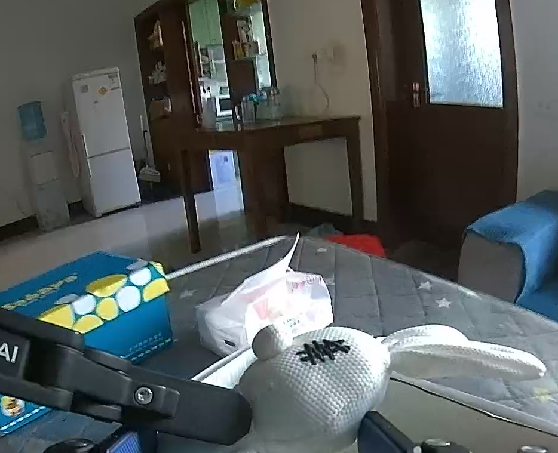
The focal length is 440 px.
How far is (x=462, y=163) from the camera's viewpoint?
7.250 feet

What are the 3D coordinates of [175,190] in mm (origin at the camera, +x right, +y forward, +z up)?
(-984, 4189, 361)

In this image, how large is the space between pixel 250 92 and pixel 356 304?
3.098 metres

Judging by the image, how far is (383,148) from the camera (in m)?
2.441

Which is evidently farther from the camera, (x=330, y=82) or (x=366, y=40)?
(x=330, y=82)

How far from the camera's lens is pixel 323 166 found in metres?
2.818

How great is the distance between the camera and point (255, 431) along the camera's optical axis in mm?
136

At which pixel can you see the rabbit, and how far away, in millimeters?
[315,390], 129 millimeters

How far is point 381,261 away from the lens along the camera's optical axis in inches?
25.99

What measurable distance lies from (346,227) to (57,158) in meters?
3.004

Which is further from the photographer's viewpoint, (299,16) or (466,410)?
(299,16)

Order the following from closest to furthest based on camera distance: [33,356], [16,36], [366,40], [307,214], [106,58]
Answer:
1. [33,356]
2. [366,40]
3. [307,214]
4. [16,36]
5. [106,58]

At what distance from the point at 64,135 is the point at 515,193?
3.996 m

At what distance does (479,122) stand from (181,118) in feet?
9.996

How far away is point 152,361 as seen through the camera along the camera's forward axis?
44.3cm

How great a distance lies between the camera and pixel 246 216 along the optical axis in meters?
3.535

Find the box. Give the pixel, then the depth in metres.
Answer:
(555, 428), 0.213 metres

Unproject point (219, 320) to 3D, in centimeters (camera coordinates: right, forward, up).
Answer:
(-5.8, 42.1, -9.1)

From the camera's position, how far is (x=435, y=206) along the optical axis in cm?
238.2
